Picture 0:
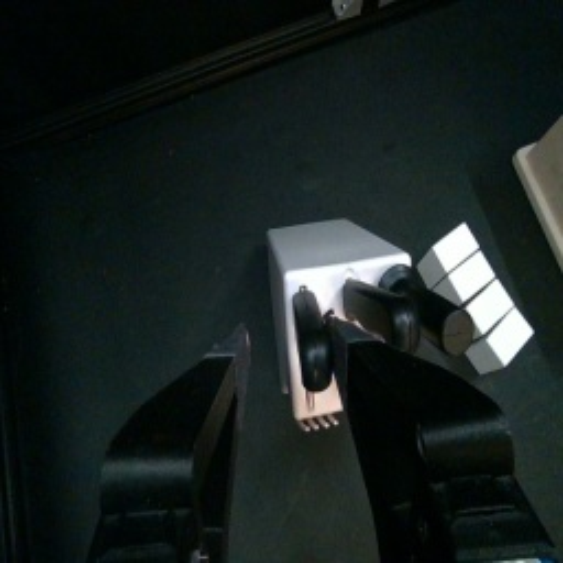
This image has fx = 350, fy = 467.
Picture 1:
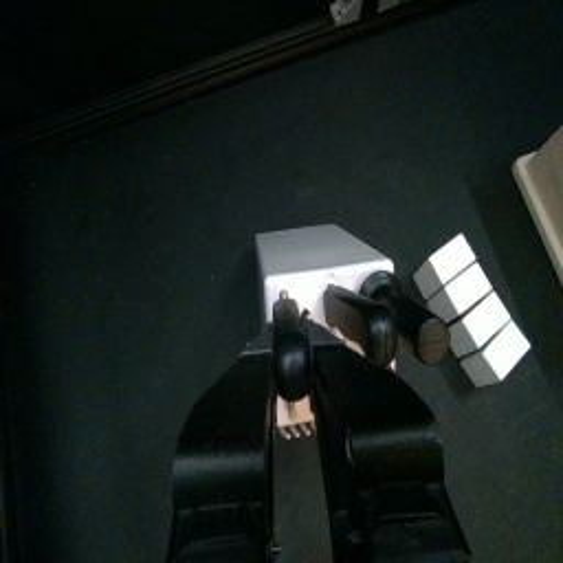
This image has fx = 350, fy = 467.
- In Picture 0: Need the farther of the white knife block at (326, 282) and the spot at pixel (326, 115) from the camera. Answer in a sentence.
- The spot at pixel (326, 115) is further.
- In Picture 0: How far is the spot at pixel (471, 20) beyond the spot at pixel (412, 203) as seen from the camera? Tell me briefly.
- 5.5 centimeters.
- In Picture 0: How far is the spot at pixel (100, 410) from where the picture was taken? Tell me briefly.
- 31.4 centimeters from the camera.
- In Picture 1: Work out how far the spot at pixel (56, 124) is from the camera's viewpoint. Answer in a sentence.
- It's about 38.0 centimeters away.
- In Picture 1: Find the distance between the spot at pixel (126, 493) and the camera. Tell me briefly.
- 29.6 centimeters.
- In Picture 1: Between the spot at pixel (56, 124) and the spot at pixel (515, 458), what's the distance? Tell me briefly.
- Approximately 52.2 centimeters.
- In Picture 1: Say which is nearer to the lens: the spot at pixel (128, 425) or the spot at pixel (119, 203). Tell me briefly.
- the spot at pixel (128, 425)
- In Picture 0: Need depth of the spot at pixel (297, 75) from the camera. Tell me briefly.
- 39.7 centimeters from the camera.
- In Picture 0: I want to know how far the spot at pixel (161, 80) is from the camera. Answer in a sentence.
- That's 39.0 centimeters.
